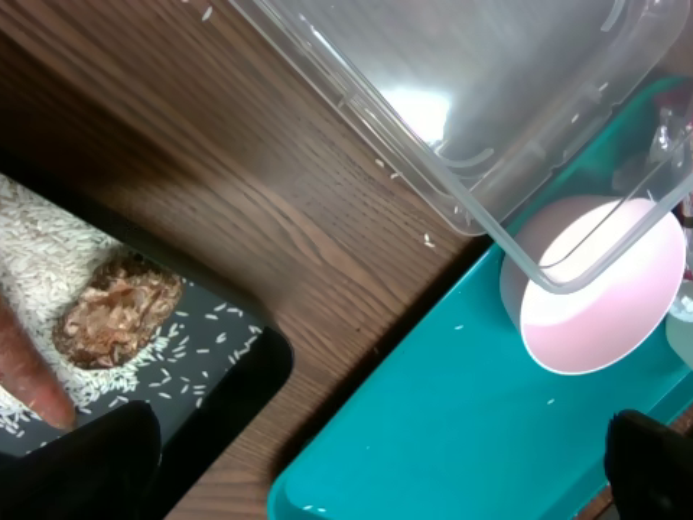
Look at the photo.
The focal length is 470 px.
Is the black tray seen at <201, 431> on the gripper's right or left side? Return JSON. Answer: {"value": "left"}
Tell me the sideways distance I'd have to cover to line up with the brown chunk seen at <124, 305>. (in meters) Return JSON. Count right as positive. Answer: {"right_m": -0.120}
What left-right and up-down translation of the end effector aligns it with the teal tray seen at <461, 439>, leaving depth alone in meters? Return JSON. Positive means right and down. Answer: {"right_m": 0.061, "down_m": 0.218}
What's the depth to the teal tray seen at <461, 439> in meters? Return JSON. Answer: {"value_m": 0.371}
